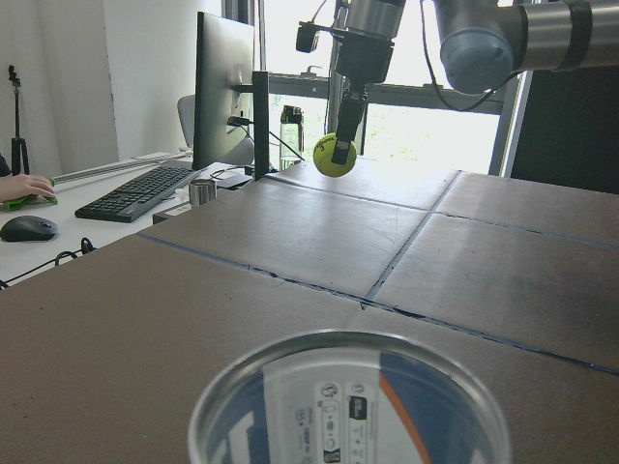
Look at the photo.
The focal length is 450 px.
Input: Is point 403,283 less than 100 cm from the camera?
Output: yes
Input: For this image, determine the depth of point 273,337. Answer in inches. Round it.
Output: 19
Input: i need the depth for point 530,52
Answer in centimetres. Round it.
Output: 53
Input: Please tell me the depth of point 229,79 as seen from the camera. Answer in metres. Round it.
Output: 1.09
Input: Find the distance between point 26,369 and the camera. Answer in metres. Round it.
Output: 0.42
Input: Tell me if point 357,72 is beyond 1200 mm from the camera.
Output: no
